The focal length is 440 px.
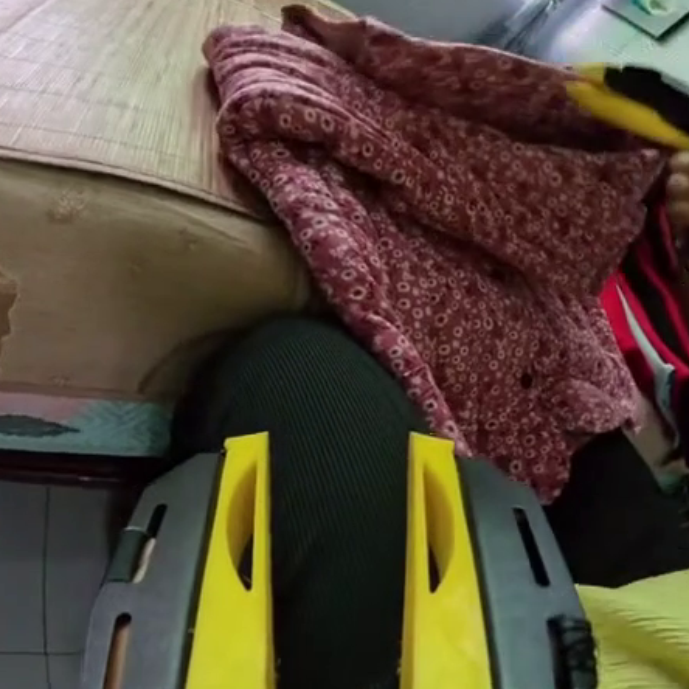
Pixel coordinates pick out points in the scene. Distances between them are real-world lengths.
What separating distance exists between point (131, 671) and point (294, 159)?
37.7cm

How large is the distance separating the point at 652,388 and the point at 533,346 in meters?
0.529

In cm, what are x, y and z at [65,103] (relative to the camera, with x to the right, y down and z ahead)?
(-23.5, -22.6, 31.8)

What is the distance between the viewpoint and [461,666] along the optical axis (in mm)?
58

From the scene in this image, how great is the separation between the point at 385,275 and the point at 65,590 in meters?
0.675

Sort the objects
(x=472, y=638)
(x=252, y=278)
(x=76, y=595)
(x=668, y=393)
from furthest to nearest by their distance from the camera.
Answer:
(x=668, y=393) → (x=76, y=595) → (x=252, y=278) → (x=472, y=638)

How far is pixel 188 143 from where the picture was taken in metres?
0.364

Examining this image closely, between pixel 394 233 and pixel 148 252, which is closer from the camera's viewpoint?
pixel 148 252

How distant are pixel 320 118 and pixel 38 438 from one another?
1.282 feet

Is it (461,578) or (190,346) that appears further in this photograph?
(190,346)

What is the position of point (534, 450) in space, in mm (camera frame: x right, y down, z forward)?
(217, 112, 462)

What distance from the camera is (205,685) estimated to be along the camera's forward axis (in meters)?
0.053

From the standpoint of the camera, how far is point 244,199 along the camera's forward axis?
35.8 centimetres

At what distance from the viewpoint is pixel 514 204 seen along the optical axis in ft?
1.488

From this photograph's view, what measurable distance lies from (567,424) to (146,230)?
461 millimetres

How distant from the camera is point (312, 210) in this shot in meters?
0.341

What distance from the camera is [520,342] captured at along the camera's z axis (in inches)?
18.98

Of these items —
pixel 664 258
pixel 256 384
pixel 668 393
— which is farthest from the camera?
pixel 664 258

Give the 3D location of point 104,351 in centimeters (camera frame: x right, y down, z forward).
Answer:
(-18.8, -0.2, 32.0)

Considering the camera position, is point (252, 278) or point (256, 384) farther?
point (252, 278)

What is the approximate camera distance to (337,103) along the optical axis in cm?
38.3

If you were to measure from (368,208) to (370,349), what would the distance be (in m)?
0.153

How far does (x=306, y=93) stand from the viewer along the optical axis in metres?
0.363
